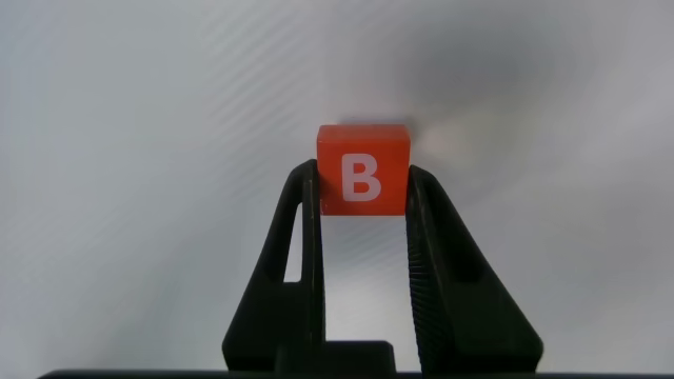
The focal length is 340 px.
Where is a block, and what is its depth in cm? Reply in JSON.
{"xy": [363, 151], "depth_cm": 11.2}
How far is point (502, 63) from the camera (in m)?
0.127
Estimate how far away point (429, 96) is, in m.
0.134
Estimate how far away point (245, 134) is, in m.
0.146
